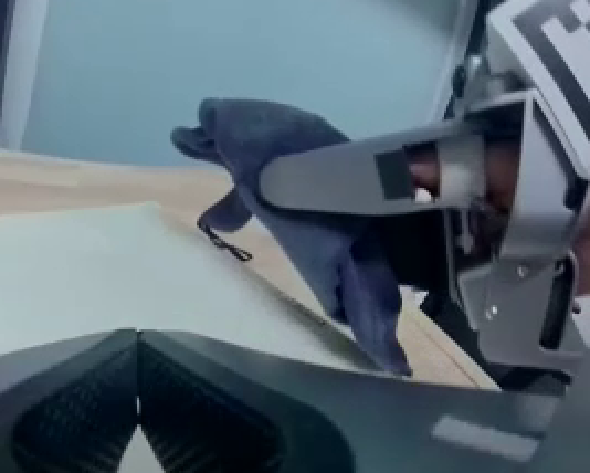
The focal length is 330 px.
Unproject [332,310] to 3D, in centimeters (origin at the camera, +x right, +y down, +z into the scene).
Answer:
(2.1, 4.0, 19.9)

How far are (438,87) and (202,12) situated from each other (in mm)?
1111

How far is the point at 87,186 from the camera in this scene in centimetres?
37.5

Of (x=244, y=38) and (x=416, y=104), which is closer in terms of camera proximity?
(x=244, y=38)

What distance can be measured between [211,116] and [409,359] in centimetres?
31.5

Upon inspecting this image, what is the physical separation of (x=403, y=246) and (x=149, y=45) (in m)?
0.822

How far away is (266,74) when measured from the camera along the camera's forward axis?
37.38 inches

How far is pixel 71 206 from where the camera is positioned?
323 millimetres

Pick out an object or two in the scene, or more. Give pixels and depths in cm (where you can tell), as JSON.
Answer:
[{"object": "sheet", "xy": [29, 284]}, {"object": "cloth", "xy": [281, 144], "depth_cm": 17.7}]

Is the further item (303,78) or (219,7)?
(303,78)

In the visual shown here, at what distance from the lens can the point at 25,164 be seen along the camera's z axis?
0.346 meters

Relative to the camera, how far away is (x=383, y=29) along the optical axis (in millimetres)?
1122

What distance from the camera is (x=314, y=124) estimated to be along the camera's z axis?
0.185 meters

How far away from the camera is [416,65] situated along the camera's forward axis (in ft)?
4.279

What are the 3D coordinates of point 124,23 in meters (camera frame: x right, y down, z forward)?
(-0.380, -0.533, 0.644)

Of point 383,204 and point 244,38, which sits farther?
point 244,38

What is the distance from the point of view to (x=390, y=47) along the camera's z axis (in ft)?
3.863

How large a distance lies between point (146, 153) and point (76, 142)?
0.211 m
